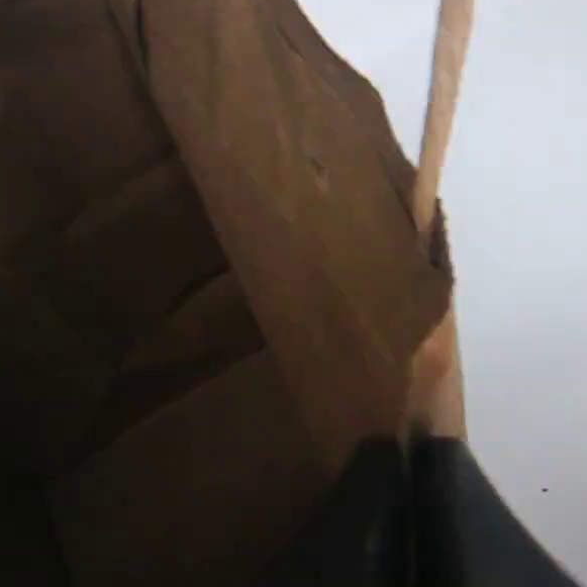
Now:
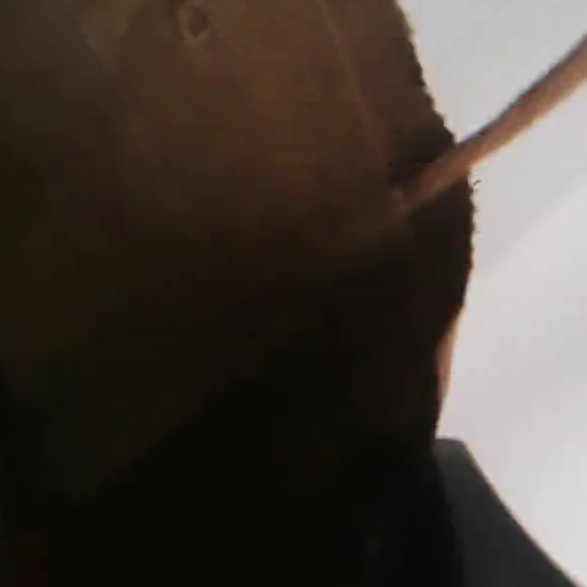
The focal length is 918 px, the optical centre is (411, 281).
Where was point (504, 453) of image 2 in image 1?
out of view
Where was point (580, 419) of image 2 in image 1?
out of view
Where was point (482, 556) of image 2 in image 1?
on the gripper
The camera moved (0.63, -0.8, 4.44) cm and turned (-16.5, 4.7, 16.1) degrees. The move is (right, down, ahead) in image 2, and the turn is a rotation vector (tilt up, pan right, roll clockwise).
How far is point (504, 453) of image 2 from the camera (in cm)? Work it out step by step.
In image 1: out of view, so can't triangulate
Depth ≈ 30.1 cm
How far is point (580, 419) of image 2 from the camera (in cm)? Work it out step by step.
In image 1: out of view, so can't triangulate
Depth ≈ 29.8 cm
